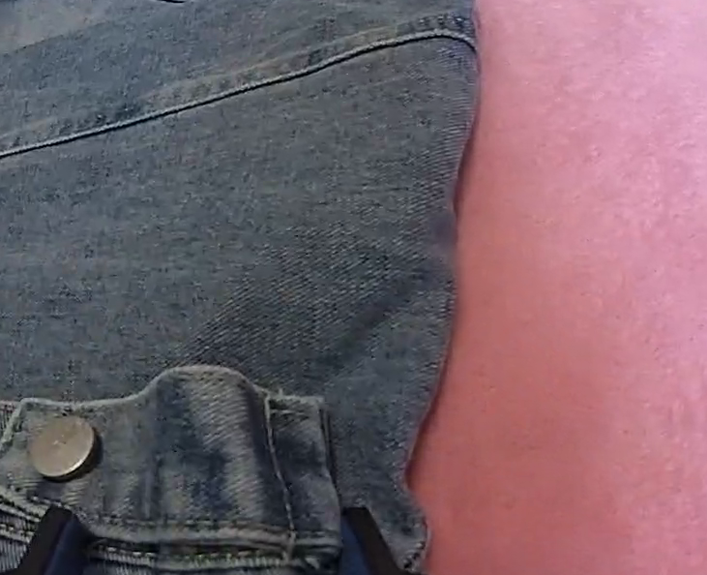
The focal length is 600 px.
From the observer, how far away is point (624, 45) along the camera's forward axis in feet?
0.576

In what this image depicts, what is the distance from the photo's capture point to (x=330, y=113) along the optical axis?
0.550 ft

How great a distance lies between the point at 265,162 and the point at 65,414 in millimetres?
87

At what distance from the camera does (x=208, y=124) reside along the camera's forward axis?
176mm

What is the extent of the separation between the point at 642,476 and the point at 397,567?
62 millimetres

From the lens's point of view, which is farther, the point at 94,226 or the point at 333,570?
the point at 94,226

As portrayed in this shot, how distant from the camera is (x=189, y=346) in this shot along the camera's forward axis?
0.133 metres

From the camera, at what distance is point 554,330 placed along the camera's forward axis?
13.2cm

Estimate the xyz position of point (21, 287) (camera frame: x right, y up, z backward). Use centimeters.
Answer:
(-9.6, 0.2, -15.3)

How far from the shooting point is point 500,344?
0.434 ft

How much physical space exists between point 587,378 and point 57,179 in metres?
0.168

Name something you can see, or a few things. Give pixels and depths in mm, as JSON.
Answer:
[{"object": "pink bed cover", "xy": [685, 186], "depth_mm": 146}, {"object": "metal button", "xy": [61, 449], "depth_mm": 111}, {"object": "blue denim jacket", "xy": [182, 225], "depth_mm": 155}]

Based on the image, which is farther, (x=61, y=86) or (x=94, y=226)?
(x=61, y=86)

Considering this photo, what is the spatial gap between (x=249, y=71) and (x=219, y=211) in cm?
6.1

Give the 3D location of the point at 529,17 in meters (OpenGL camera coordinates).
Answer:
(0.066, 0.094, -0.187)

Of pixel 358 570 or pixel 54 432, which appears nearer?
pixel 358 570

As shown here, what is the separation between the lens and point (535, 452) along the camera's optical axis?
11.9 cm

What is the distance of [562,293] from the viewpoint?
13.6cm
